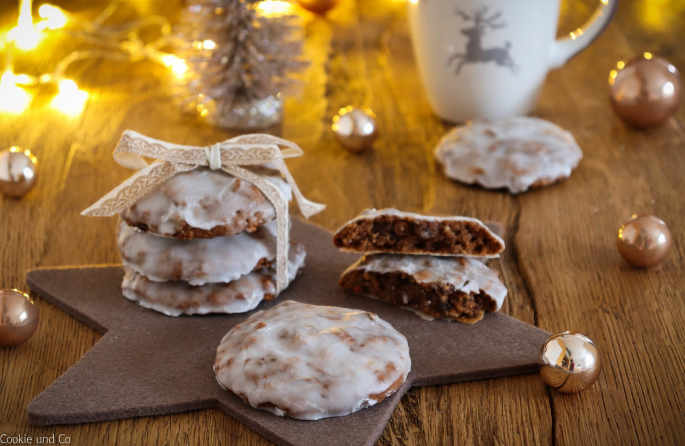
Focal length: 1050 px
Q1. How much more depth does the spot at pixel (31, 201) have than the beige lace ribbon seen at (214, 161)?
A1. Estimated 9.8 cm.

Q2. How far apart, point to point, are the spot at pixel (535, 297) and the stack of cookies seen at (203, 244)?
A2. About 14.3 cm.

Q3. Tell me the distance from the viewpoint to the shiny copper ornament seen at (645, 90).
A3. Estimated at 57.6 cm.

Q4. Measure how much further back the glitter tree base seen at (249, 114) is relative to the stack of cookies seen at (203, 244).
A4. Depth difference is 17.6 cm.

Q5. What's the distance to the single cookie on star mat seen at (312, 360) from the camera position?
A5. Somewhere near 37.4 cm.

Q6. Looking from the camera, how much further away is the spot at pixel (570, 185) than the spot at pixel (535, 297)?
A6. By about 9.3 cm.

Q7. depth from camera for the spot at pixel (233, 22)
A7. Its depth is about 56.5 cm.

